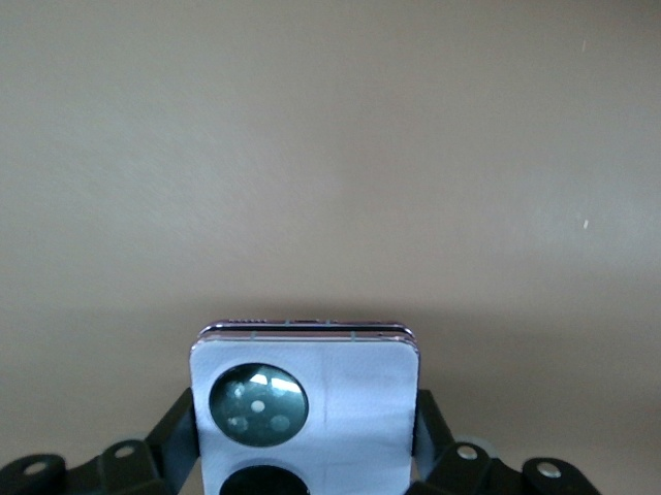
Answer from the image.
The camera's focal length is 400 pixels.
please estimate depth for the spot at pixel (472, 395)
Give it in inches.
11.1
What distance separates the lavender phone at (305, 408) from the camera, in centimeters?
13.1
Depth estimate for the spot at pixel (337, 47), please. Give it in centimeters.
26.1
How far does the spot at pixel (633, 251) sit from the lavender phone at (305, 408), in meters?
0.297
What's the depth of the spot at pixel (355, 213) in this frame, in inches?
10.5
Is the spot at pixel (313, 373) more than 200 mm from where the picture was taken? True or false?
False.
